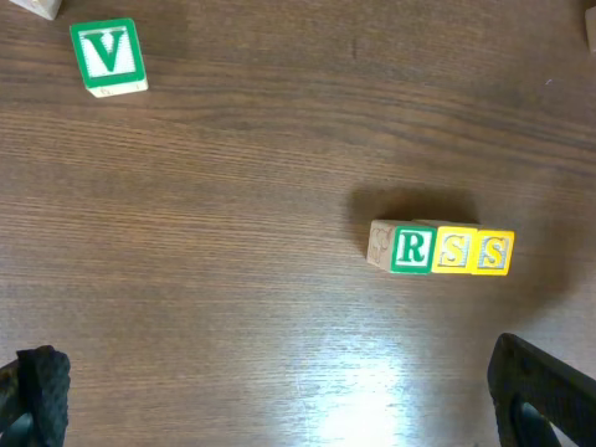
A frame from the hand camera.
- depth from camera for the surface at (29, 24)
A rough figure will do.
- 202 millimeters
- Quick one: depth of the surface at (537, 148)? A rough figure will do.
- 315 millimeters
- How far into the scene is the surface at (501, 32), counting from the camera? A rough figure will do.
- 290 millimeters
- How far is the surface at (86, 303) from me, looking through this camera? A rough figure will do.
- 232 millimeters
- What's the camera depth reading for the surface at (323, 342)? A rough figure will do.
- 286 millimeters
